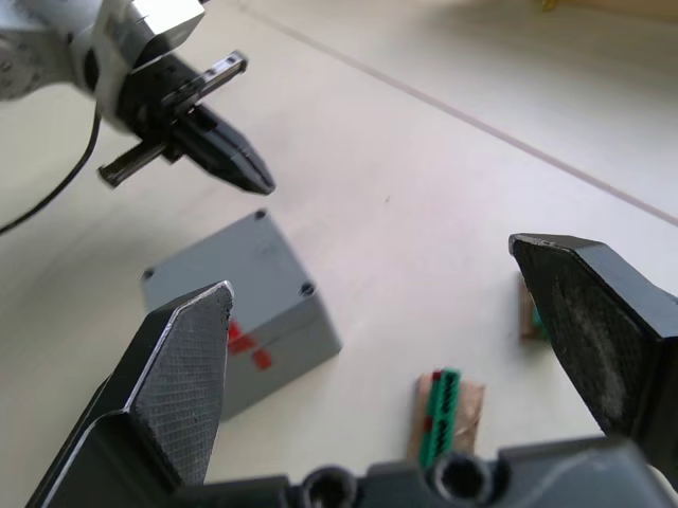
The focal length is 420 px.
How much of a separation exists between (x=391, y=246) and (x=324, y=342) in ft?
0.255

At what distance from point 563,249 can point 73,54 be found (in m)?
0.293

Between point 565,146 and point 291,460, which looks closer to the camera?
point 291,460

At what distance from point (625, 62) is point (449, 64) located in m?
0.140

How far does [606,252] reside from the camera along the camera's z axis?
76 millimetres

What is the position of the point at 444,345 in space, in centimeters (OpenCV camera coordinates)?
(5.2, 4.7, 20.4)

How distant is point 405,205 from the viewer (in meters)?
0.269

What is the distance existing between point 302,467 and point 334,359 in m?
0.052

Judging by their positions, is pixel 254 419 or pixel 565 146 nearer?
pixel 254 419

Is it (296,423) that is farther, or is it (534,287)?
(296,423)

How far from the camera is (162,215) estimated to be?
319 millimetres

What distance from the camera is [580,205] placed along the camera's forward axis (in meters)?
0.250

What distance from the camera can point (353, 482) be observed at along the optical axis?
0.051 meters

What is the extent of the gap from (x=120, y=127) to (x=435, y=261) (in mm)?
213

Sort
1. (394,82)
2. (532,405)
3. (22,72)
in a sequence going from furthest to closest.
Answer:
(394,82)
(22,72)
(532,405)

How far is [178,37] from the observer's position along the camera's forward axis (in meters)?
0.231

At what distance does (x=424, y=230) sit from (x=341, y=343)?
3.50 inches

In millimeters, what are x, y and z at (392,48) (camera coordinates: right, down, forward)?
(52, -197, 399)

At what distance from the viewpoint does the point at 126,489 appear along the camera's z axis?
0.060 meters

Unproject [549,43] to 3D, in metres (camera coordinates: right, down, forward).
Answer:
(0.189, -0.186, 0.368)

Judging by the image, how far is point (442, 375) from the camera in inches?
7.02

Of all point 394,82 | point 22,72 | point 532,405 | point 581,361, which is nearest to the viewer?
point 581,361

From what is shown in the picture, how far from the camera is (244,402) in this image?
0.676ft
